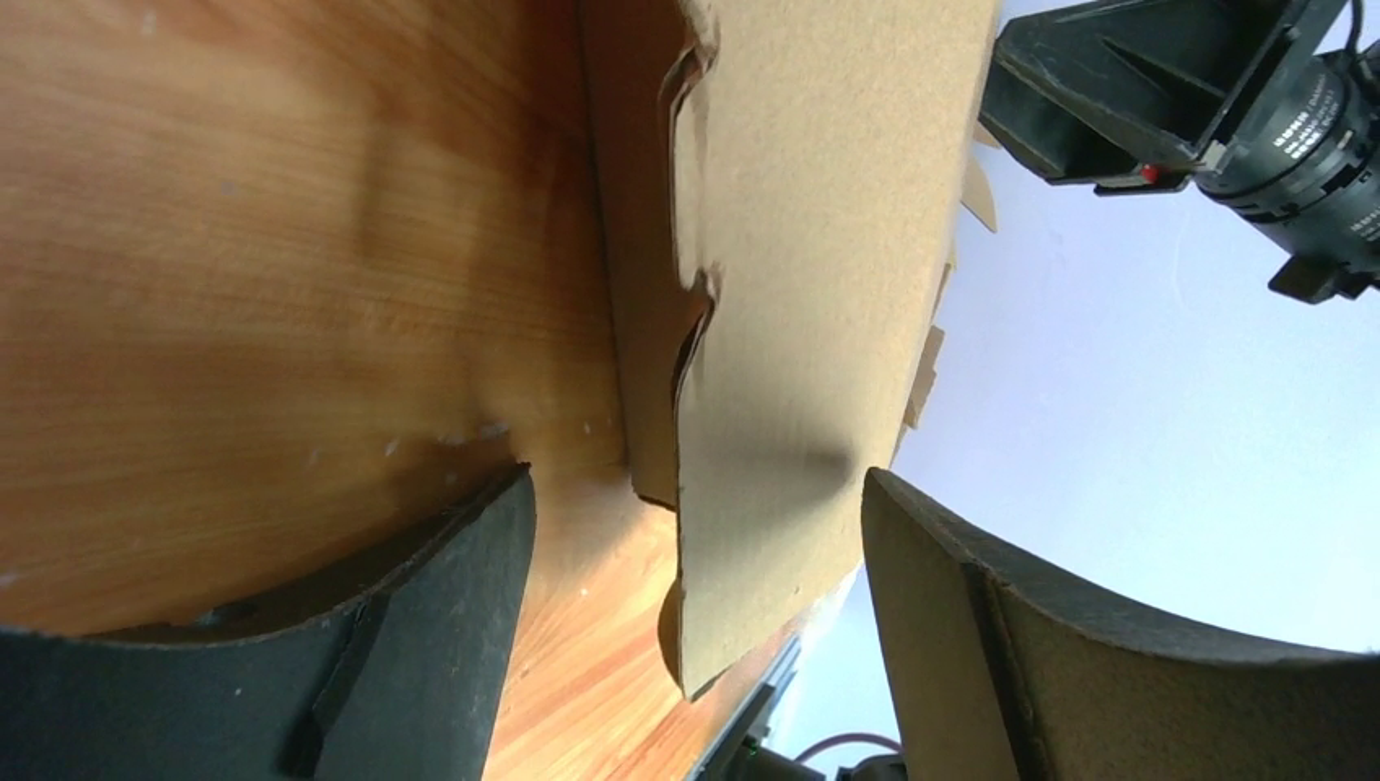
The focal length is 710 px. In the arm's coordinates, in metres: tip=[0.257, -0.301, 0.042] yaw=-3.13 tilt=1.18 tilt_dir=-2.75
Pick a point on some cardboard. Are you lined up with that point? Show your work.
Cardboard: at (783, 109)
Spot straight below the gripper: (695, 479)
Error right in the image: about 0.003 m
Error up in the image: about 0.074 m
Image right, in the arm's axes = (cos(yaw), sin(yaw)) = (cos(-3.13), sin(-3.13)) = (-1.000, -0.012)
Image up, in the arm's axes = (-sin(yaw), cos(yaw)) = (0.012, -1.000)
Move = error right * image right + error up * image up = 0.003 * (-1.000, -0.012) + 0.074 * (0.012, -1.000) = (-0.002, -0.074) m
Goal = tip + move = (0.257, -0.301) + (-0.002, -0.074) = (0.255, -0.375) m
Length of the move = sqrt((-0.002)^2 + (-0.074)^2) = 0.074 m
Lined up (within 0.02 m)? 0.074 >= 0.02, so no
